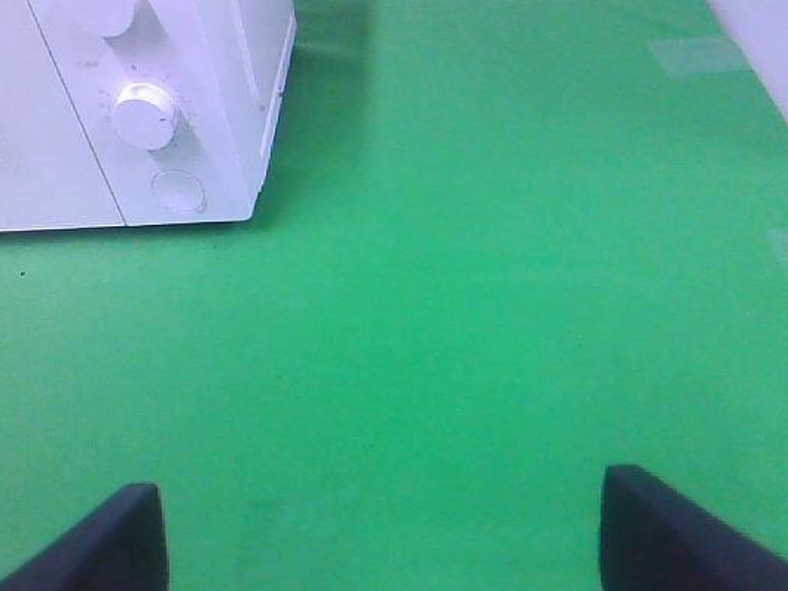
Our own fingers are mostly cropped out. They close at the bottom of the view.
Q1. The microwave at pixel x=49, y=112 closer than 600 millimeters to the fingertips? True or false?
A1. True.

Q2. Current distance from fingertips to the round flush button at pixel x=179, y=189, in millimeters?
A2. 427

